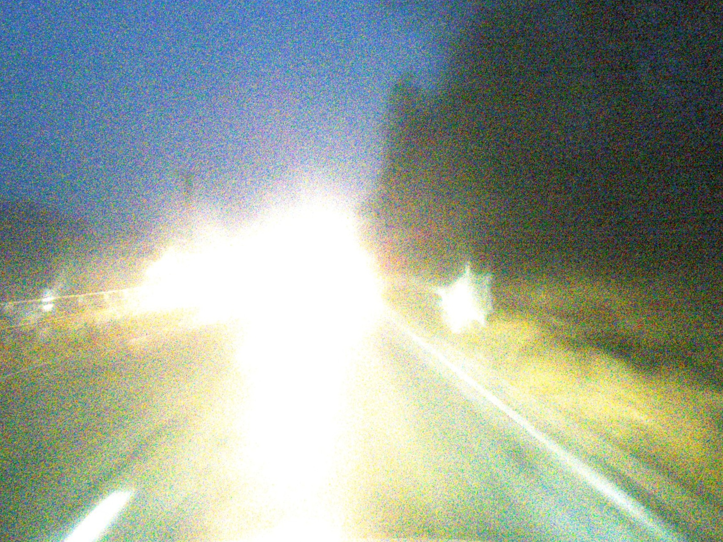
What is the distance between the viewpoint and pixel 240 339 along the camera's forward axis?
1562 centimetres

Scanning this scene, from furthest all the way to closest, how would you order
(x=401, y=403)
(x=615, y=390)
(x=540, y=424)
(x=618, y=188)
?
(x=618, y=188) > (x=401, y=403) > (x=540, y=424) > (x=615, y=390)

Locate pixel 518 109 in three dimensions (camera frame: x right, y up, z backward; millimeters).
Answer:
(5733, 5623, -26890)

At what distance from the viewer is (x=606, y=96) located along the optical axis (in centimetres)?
2705

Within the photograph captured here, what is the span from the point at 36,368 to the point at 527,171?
67.0 feet

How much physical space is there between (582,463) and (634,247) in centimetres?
1300

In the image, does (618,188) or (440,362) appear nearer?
(440,362)

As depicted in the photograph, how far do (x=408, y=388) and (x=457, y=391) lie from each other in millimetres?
593

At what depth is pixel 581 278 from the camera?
21.3 m

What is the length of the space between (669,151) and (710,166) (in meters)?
1.59

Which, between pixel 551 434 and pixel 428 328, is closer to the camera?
pixel 551 434

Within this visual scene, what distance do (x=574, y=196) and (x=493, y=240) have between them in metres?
8.23

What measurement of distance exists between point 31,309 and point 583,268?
47.8 feet

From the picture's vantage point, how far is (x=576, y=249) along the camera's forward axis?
22088 millimetres

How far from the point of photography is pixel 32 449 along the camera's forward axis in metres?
6.34

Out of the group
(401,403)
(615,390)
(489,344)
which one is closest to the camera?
(615,390)

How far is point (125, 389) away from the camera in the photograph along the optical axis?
9.30m

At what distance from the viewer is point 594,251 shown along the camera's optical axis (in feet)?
68.4

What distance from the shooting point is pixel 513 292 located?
2719 centimetres

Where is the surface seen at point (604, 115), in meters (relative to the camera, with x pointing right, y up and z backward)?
(7.91, 4.84, -24.04)

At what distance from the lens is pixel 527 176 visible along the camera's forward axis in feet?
92.6

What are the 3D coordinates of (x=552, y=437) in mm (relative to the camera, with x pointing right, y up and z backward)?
(1804, -1492, -6972)
